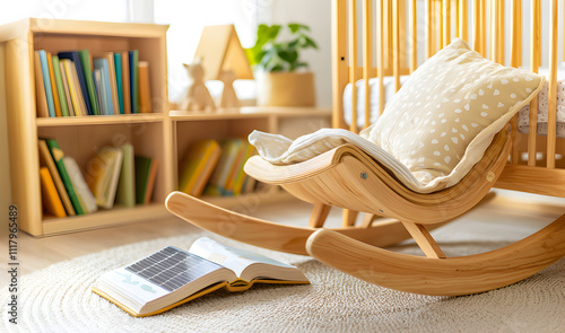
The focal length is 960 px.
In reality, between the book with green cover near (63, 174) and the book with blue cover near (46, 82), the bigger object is the book with green cover.
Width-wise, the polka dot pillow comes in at 0.35 m.
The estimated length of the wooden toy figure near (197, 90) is 0.15 m.
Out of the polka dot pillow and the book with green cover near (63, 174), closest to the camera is the polka dot pillow.
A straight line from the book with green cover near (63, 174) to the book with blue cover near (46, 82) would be 0.27 m long.
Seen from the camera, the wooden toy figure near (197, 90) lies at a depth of 3.18 m.
